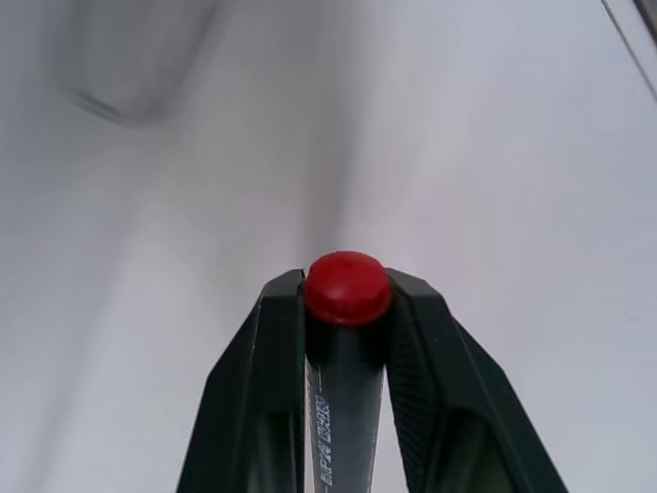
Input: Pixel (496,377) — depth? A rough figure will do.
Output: Roughly 64 mm.
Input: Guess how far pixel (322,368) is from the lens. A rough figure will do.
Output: Roughly 87 mm.
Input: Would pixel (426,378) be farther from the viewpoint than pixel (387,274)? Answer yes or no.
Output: No.
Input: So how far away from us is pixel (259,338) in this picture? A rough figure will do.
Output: Roughly 68 mm.
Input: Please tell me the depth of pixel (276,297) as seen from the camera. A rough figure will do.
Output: Roughly 77 mm.
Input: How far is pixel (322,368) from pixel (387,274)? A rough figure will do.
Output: Roughly 25 mm.
